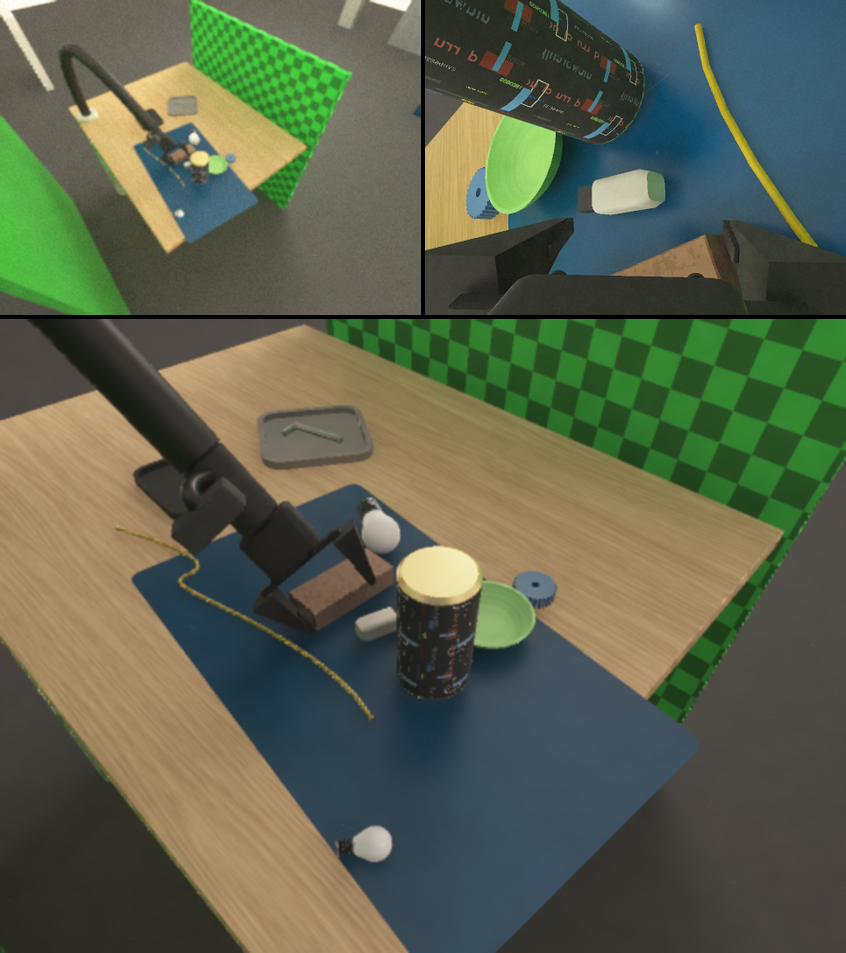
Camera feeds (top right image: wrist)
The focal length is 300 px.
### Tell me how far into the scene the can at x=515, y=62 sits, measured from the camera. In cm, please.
about 13 centimetres

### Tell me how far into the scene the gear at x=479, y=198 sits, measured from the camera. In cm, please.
about 27 centimetres

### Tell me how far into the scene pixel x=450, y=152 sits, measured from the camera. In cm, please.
about 37 centimetres

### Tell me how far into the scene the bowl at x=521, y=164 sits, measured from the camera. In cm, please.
about 26 centimetres

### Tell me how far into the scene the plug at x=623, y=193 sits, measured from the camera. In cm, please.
about 16 centimetres

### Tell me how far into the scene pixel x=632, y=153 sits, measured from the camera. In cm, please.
about 19 centimetres

